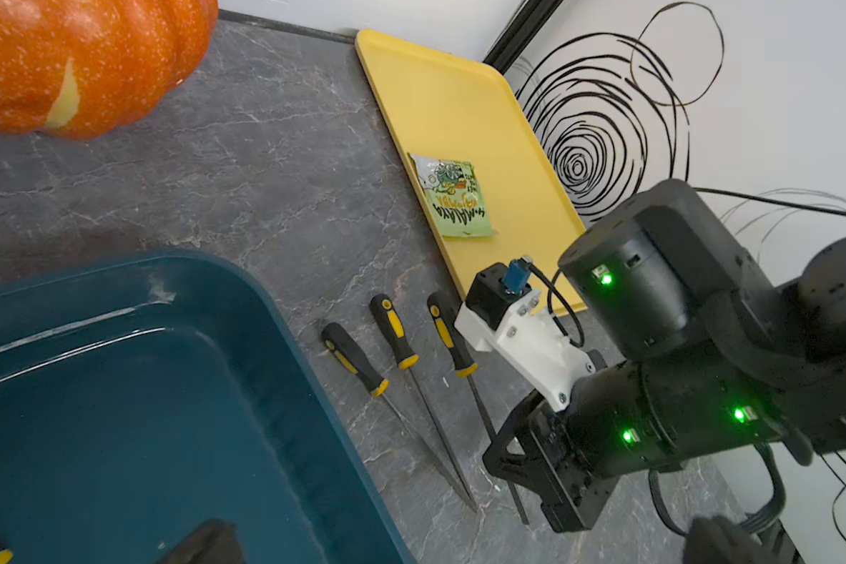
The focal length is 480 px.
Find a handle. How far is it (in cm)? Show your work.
Location: (335, 337)
Edges: (325, 326), (383, 393)
Size in the image = √((383 − 325)² + (393 − 326)²) = 89 px
Real size ≈ 6.3 cm
Depth = focal length × real size / size in the image = 480 × 6.3 / 89 = 34.0 cm
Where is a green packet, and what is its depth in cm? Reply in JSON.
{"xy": [450, 188], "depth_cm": 53.2}
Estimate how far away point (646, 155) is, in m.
0.670
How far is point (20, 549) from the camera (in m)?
0.216
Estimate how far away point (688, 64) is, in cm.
61.8
